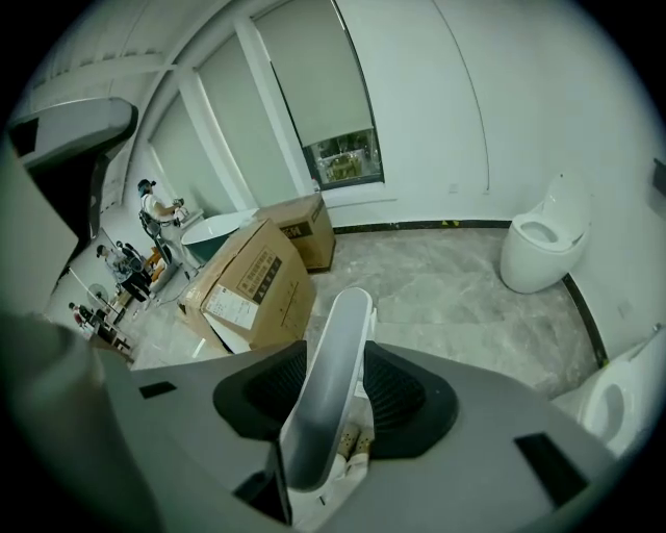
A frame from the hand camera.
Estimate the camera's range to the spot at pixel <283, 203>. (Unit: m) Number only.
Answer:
1.335
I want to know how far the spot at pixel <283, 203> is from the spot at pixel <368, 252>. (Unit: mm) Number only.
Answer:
887
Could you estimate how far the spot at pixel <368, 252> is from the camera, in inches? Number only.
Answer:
53.7
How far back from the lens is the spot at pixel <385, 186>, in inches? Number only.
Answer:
49.9
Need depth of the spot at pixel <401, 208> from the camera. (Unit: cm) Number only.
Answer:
135.4
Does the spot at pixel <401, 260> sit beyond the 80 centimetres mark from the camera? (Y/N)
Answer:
Y
